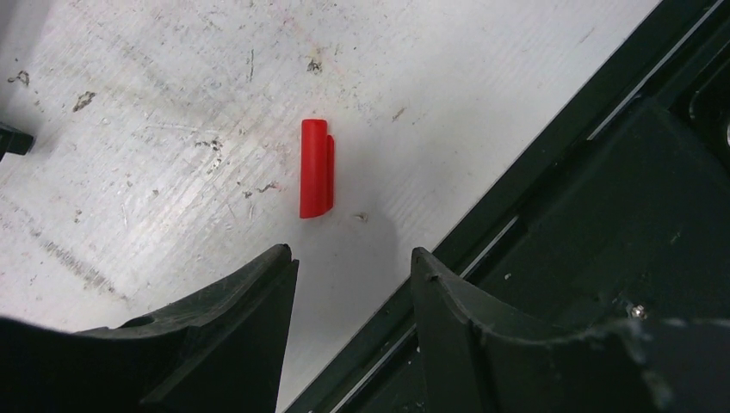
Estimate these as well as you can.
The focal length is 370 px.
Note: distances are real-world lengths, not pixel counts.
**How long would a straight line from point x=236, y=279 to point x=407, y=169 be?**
9.7 cm.

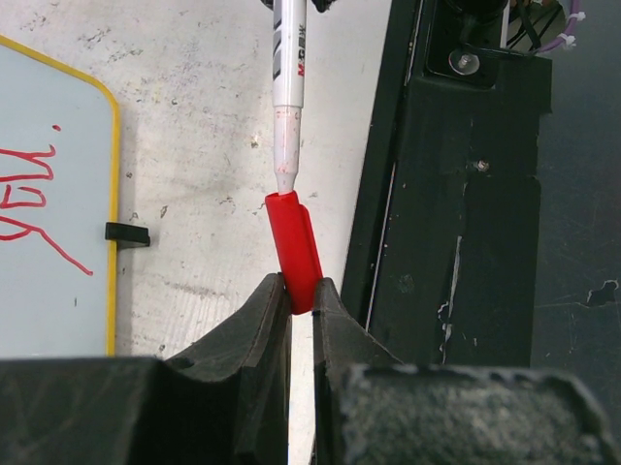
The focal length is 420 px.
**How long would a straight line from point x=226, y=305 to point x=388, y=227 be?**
15.0 cm.

